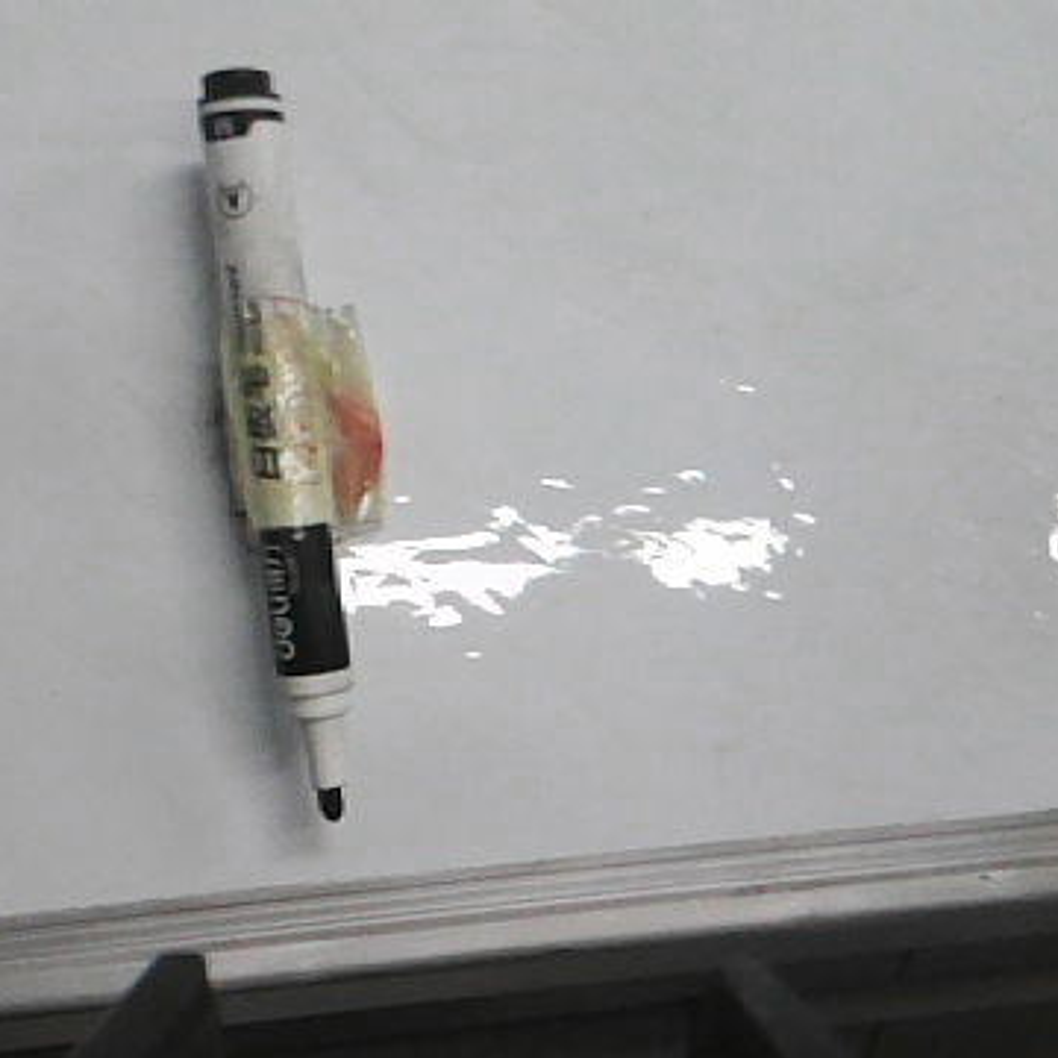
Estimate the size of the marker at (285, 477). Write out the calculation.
Actual span ≈ 13.5 cm
Opposite edges: (232, 68), (329, 817)
Span in pixels = √((329 − 232)² + (817 − 68)²) = 755 px
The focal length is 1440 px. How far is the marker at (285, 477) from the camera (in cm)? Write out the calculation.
Depth = focal length × actual span ÷ span in pixels = 1440 × 13.5 ÷ 755 = 25.7 cm
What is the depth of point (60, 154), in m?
0.272
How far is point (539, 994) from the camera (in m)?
0.312
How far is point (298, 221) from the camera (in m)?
0.280
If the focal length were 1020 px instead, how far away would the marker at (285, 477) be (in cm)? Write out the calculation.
Depth = focal length × actual span ÷ span in pixels = 1020 × 13.5 ÷ 755 = 18.2 cm
